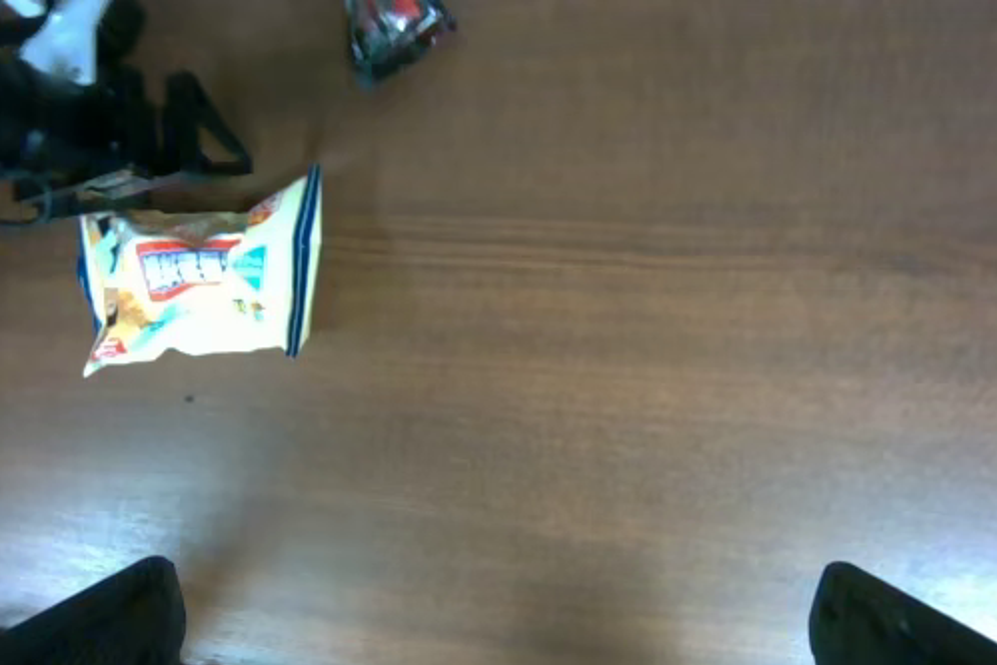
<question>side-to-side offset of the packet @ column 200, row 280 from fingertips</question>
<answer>My estimate is 20.7 cm left.</answer>
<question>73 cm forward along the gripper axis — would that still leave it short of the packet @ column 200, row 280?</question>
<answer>No.</answer>
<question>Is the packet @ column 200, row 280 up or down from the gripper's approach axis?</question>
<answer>It's down in the gripper's frame.</answer>
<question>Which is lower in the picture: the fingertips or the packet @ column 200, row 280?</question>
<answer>In the picture, the fingertips appear lower than the packet @ column 200, row 280.</answer>
